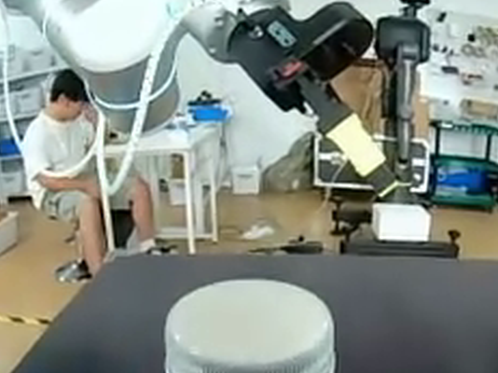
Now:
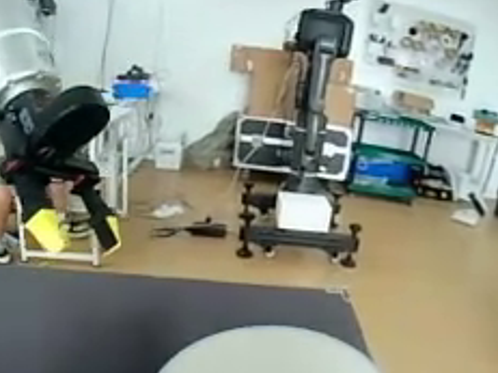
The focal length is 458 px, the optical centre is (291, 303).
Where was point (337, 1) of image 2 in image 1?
[410, 7]
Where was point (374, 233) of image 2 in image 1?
[468, 240]
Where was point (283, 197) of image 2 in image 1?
[379, 209]
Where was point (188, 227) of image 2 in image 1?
[283, 246]
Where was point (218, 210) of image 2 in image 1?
[307, 229]
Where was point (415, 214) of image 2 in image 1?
[497, 221]
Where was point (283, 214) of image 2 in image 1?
[382, 226]
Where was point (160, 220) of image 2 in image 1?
[252, 242]
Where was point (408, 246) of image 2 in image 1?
out of view
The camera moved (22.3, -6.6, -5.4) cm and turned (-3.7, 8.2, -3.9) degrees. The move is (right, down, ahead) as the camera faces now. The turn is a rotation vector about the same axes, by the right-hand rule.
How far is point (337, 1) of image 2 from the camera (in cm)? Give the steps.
Match in image 1: (410, 7)
Lens distortion: too large to triangulate
Estimated depth ~ 208.2 cm
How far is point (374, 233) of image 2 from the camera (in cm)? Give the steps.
Match in image 1: (468, 240)
Lens distortion: too large to triangulate
Estimated depth ~ 309.6 cm
